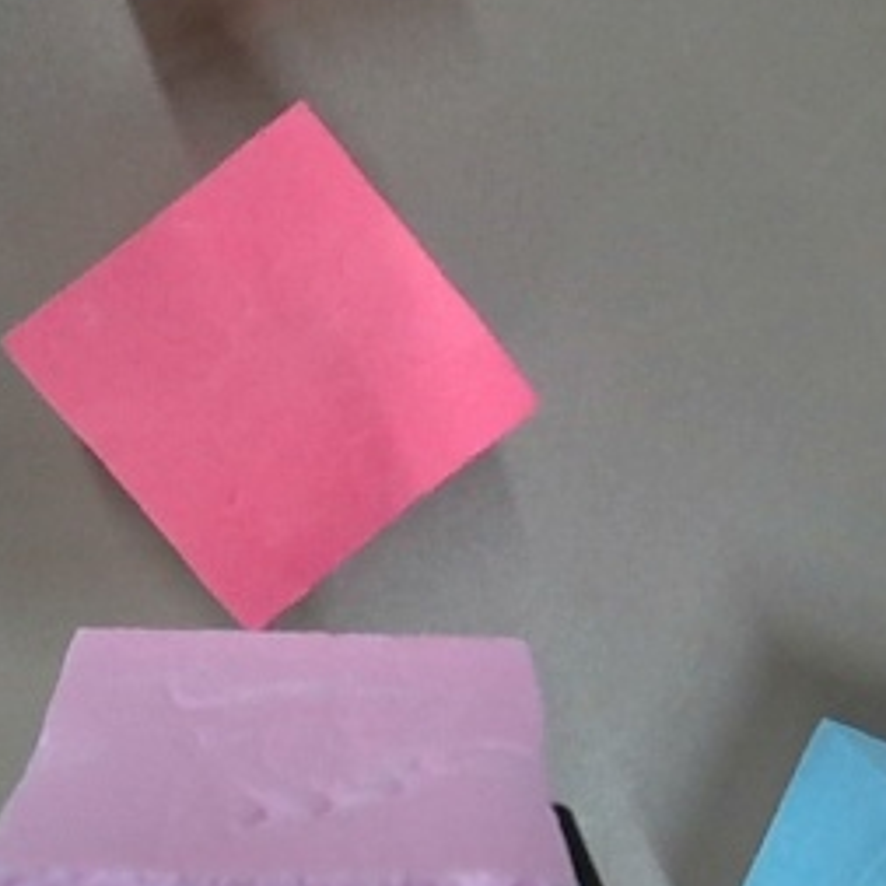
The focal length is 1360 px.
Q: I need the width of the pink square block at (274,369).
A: 2.3 inches
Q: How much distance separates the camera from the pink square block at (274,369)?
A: 8.3 inches
